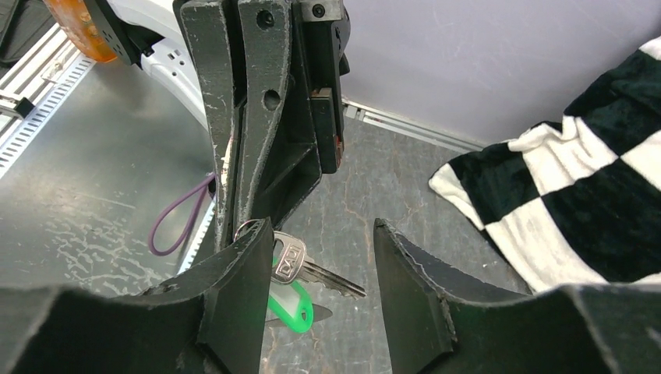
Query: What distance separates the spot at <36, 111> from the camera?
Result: 61.5 centimeters or so.
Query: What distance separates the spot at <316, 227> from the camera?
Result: 60.4 centimeters or so.
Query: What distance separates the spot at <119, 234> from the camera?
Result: 54.7 centimeters or so.
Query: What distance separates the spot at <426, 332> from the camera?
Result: 7.1 centimeters or so.
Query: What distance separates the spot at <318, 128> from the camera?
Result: 18.4 centimeters or so.
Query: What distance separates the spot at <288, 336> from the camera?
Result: 52.2 centimeters or so.
